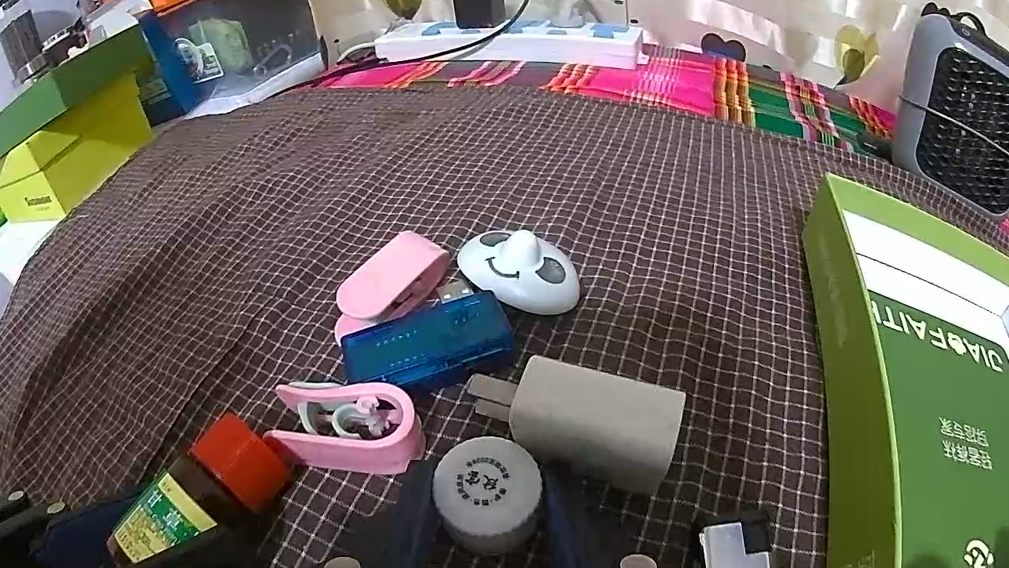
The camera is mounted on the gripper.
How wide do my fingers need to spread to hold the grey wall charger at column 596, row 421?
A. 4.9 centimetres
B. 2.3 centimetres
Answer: B. 2.3 centimetres
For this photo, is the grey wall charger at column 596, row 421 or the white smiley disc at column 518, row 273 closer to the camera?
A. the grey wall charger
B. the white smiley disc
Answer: A. the grey wall charger
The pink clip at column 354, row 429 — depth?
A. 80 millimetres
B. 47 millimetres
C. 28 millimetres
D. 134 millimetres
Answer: D. 134 millimetres
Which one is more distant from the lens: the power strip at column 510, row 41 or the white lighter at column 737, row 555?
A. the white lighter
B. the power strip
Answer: B. the power strip
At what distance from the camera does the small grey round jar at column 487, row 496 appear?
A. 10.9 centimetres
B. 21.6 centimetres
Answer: A. 10.9 centimetres
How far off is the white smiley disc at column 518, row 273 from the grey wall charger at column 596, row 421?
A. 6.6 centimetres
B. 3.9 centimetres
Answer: A. 6.6 centimetres
